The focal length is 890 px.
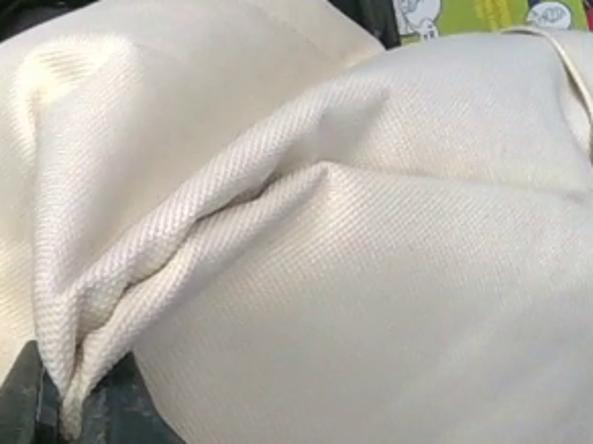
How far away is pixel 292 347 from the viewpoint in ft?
0.531

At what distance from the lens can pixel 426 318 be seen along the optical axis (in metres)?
0.174

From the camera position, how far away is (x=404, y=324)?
0.172 metres

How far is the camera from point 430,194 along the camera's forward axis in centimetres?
16.8

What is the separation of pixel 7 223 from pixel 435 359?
87 millimetres

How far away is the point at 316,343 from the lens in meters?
0.164

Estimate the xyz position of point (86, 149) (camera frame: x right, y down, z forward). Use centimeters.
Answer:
(-3.4, -1.2, 13.9)

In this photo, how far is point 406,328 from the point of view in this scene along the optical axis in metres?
0.172

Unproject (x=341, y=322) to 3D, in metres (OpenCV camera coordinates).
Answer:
(0.007, 0.018, 0.164)

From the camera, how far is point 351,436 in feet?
0.587

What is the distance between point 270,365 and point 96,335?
0.045 m

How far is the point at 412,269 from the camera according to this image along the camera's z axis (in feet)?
0.549

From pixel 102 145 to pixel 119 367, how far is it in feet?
0.127

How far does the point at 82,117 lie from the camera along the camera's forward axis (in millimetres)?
144

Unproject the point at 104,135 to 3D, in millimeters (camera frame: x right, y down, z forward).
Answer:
(-31, -14, 142)
